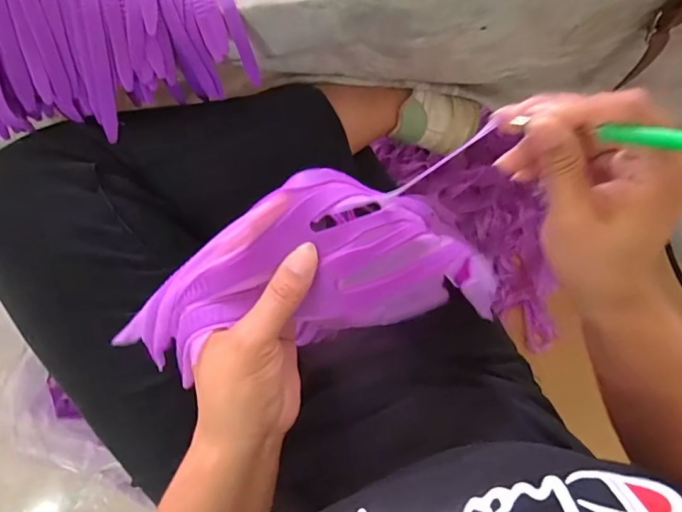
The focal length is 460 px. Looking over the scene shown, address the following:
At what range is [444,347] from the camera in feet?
1.193

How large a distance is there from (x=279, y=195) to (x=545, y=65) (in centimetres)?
39.2

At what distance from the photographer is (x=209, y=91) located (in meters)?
0.412

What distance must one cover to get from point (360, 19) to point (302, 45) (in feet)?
0.213

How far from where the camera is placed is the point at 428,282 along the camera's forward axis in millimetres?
282

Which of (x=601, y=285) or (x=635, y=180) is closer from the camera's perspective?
(x=635, y=180)

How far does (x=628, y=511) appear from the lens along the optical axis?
0.206 metres

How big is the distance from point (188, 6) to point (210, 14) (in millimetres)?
18

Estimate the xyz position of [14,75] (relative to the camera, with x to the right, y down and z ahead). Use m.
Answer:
(-0.249, -0.138, 0.349)

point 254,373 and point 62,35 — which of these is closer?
point 254,373

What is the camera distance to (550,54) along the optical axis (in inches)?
18.71

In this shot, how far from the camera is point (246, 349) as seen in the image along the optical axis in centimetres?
23.9

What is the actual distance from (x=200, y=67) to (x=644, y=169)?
34.1 centimetres

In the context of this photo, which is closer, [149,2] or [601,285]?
[601,285]

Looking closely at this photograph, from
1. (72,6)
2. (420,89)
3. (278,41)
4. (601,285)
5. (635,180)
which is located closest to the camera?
(635,180)

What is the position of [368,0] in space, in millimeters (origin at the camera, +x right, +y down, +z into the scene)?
(22, -209, 373)

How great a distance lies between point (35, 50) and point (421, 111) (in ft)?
1.235

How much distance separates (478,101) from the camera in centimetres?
55.5

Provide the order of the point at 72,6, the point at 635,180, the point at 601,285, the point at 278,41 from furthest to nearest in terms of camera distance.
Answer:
1. the point at 278,41
2. the point at 72,6
3. the point at 601,285
4. the point at 635,180

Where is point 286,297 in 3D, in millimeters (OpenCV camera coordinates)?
(-30, 23, 251)

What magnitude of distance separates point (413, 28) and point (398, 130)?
146 mm

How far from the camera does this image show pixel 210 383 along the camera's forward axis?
0.246 metres

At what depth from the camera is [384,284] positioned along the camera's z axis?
0.275m
